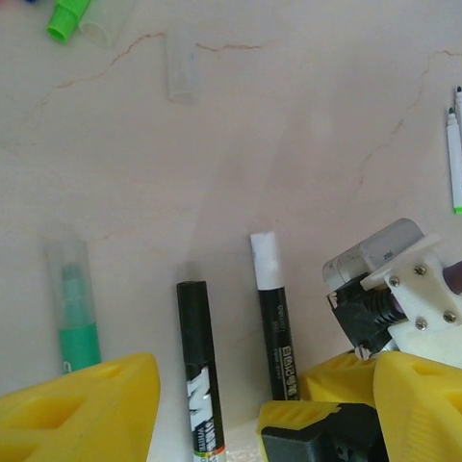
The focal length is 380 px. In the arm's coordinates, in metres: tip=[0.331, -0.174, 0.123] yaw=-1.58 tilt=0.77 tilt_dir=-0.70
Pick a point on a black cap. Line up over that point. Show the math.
Black cap: at (192, 308)
Going straight down, the gripper lands at: (151, 326)
Offset right in the image ≈ 0.017 m
Offset up in the image ≈ 0.009 m
Image right, in the arm's axes = (cos(yaw), sin(yaw)) = (cos(-1.58), sin(-1.58)) = (-0.009, -1.000)
Image up, in the arm's axes = (-sin(yaw), cos(yaw)) = (1.000, -0.009)
Move = offset right × image right + offset up × image up = 0.017 × (-0.009, -1.000) + 0.009 × (1.000, -0.009) = (0.009, -0.017) m
Goal = tip + move = (0.331, -0.174) + (0.009, -0.017) = (0.340, -0.191) m
Distance to move = √(0.009² + (-0.017)²) = 0.019 m
Lined up before the move (within 0.02 m)? 0.019 < 0.02, so yes
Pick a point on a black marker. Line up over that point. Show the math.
Black marker: at (197, 366)
Going straight down, the gripper lands at: (151, 326)
Offset right in the image ≈ 0.018 m
Offset up in the image ≈ -0.018 m
Image right, in the arm's axes = (cos(yaw), sin(yaw)) = (cos(-1.58), sin(-1.58)) = (-0.009, -1.000)
Image up, in the arm's axes = (-sin(yaw), cos(yaw)) = (1.000, -0.009)
Move = offset right × image right + offset up × image up = 0.018 × (-0.009, -1.000) + (-0.018) × (1.000, -0.009) = (-0.018, -0.018) m
Goal = tip + move = (0.331, -0.174) + (-0.018, -0.018) = (0.313, -0.192) m
Distance to move = √((-0.018)² + (-0.018)²) = 0.025 m
Lined up before the move (within 0.02 m)? 0.025 ≥ 0.02, so no
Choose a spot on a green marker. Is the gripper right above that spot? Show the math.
Green marker: at (77, 337)
Going straight down, the gripper lands at: (151, 326)
Offset right in the image ≈ -0.034 m
Offset up in the image ≈ 0.000 m
Image right, in the arm's axes = (cos(yaw), sin(yaw)) = (cos(-1.58), sin(-1.58)) = (-0.009, -1.000)
Image up, in the arm's axes = (-sin(yaw), cos(yaw)) = (1.000, -0.009)
Move = offset right × image right + offset up × image up = -0.034 × (-0.009, -1.000) + 0.000 × (1.000, -0.009) = (0.000, 0.034) m
Goal = tip + move = (0.331, -0.174) + (0.000, 0.034) = (0.331, -0.140) m
Distance to move = √(0.000² + 0.034²) = 0.034 m
Lined up (within 0.02 m)? 0.034 ≥ 0.02, so no
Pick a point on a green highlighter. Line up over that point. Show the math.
Green highlighter: at (67, 17)
Going straight down, the gripper lands at: (151, 326)
Offset right in the image ≈ -0.044 m
Offset up in the image ≈ 0.138 m
Image right, in the arm's axes = (cos(yaw), sin(yaw)) = (cos(-1.58), sin(-1.58)) = (-0.009, -1.000)
Image up, in the arm's axes = (-sin(yaw), cos(yaw)) = (1.000, -0.009)
Move = offset right × image right + offset up × image up = -0.044 × (-0.009, -1.000) + 0.138 × (1.000, -0.009) = (0.138, 0.043) m
Goal = tip + move = (0.331, -0.174) + (0.138, 0.043) = (0.469, -0.131) m
Distance to move = √(0.138² + 0.043²) = 0.145 m
Lined up before the move (within 0.02 m)? 0.145 ≥ 0.02, so no
